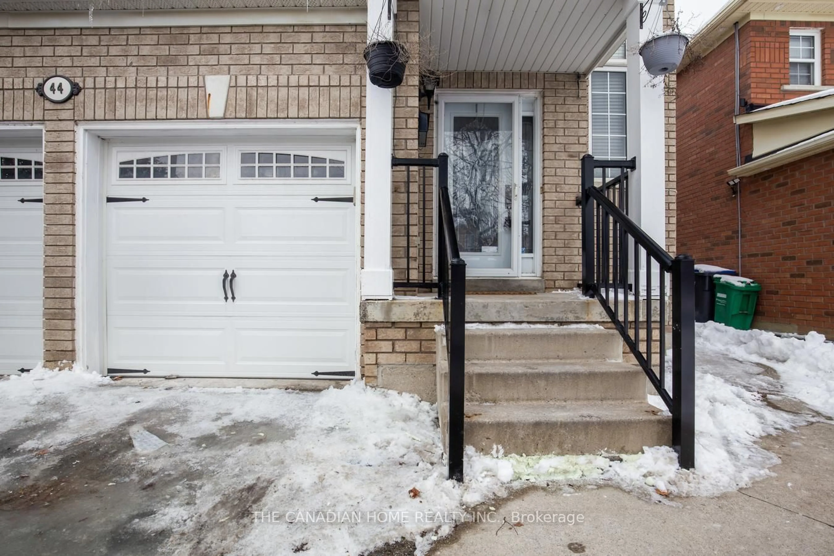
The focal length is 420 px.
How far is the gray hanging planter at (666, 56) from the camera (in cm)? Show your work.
Endpoints: (638, 52), (684, 52)
Actual size ≈ 31.3 cm
Apparent size = 684 − 638 = 46 px
Distance = focal length × actual size ÷ apparent size = 420 × 31.3 ÷ 46 = 285.8 cm
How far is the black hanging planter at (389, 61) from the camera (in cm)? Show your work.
Endpoints: (386, 40), (386, 88)
Actual size ≈ 32.9 cm
Apparent size = 88 − 40 = 48 px
Distance = focal length × actual size ÷ apparent size = 420 × 32.9 ÷ 48 = 287.9 cm
